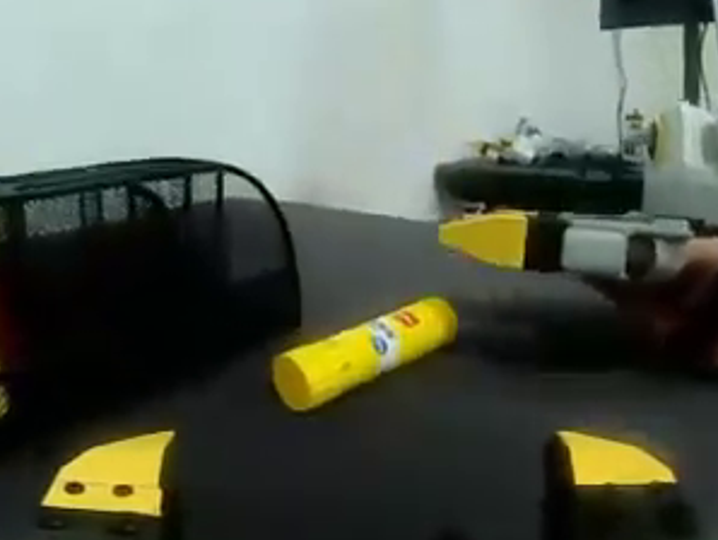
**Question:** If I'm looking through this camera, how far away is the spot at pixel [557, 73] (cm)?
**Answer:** ~178.9 cm

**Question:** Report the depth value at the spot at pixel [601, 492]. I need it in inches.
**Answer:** ~3.3 in

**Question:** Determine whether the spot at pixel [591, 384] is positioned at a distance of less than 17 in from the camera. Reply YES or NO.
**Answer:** YES

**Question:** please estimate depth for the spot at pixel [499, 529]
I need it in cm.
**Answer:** ~16.0 cm

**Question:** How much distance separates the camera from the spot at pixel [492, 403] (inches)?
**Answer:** ~9.6 in

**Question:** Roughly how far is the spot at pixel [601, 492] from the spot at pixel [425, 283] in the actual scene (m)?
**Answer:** ~0.334 m

